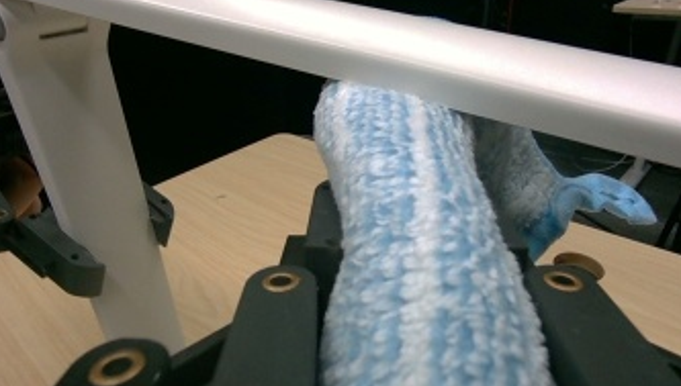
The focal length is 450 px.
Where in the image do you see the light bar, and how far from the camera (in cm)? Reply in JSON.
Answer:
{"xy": [383, 50], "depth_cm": 8.6}

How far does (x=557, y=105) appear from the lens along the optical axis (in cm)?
7.4

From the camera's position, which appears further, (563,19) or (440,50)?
(563,19)

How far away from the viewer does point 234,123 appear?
4.796 feet

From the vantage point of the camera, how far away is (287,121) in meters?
1.644

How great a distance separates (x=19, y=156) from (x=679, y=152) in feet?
0.900

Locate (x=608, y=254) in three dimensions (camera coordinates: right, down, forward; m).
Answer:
(0.293, 0.067, 0.477)

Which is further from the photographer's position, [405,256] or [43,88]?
[43,88]

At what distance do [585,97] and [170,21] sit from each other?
0.103m

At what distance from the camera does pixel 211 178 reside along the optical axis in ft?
2.245

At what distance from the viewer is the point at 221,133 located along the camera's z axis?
56.61 inches

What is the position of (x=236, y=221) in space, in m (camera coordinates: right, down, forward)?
(-0.133, 0.036, 0.577)

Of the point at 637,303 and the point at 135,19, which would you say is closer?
the point at 135,19

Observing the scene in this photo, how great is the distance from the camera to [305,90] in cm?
167.4

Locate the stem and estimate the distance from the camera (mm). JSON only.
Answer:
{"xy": [76, 172], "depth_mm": 182}

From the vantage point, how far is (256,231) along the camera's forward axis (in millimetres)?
553

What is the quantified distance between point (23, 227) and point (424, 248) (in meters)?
0.187

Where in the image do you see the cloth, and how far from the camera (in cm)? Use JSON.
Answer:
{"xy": [424, 282], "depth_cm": 6.3}

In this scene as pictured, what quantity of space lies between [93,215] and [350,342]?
0.170 m

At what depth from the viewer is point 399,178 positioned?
76 mm
